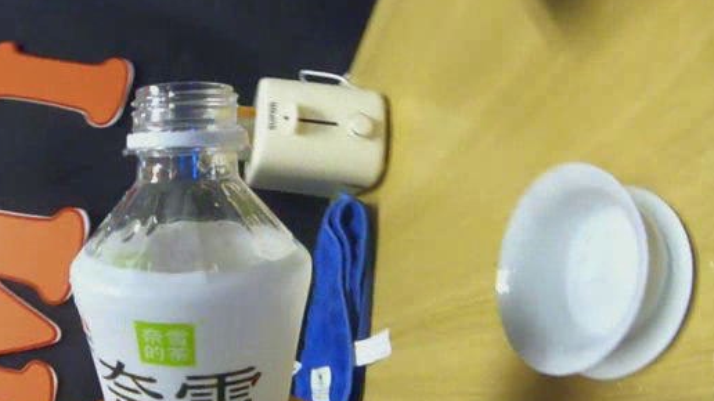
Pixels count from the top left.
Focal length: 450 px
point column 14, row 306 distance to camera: 458 mm
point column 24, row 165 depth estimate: 555 mm
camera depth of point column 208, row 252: 83 mm
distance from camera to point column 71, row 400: 444 mm
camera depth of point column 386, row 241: 534 mm
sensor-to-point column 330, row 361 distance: 526 mm
